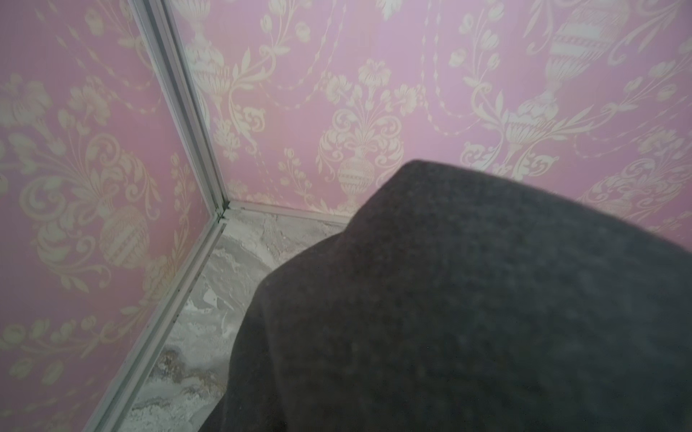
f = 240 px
How far off is the spot at 150,53 from whoever took this picture, in cm? Return JSON.

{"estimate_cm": 36.3}

How far off is the spot at 271,139 from whoever took this picture, in cm? Return JSON.

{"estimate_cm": 48.9}

How far off is the spot at 347,123 from whoever took this picture, in cm? Return JSON.

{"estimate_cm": 45.0}

How far off is the spot at 178,145 from whoever took this picture, in cm? Return JSON.

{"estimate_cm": 45.6}

How far off is the spot at 350,358 from whoever took this picture, in cm? Return JSON.

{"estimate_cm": 4.8}

How far off is the spot at 97,40 from whoever took this picture, in cm? Return JSON.

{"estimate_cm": 28.9}

